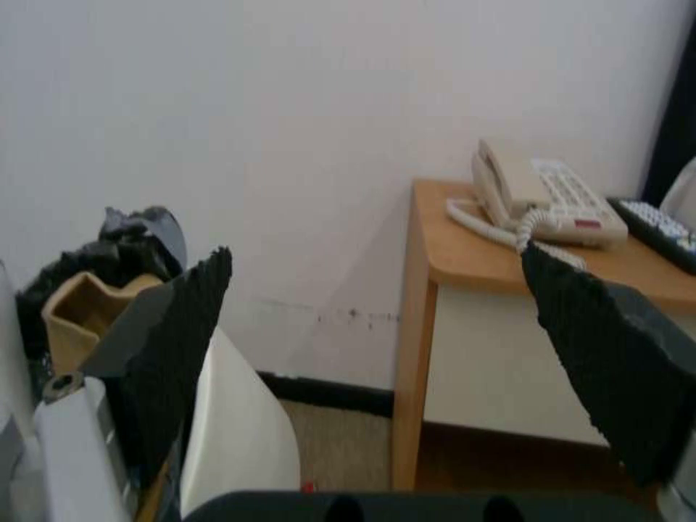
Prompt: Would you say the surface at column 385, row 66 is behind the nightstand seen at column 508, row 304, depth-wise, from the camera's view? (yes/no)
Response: Yes.

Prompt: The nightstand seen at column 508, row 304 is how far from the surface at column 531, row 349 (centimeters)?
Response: Roughly 5.5 cm.

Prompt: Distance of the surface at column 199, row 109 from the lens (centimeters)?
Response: Roughly 69.8 cm.

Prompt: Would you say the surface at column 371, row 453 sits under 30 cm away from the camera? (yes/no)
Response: No.

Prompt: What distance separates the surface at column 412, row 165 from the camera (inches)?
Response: Roughly 27.3 in.

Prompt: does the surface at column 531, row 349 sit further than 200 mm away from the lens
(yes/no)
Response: Yes.

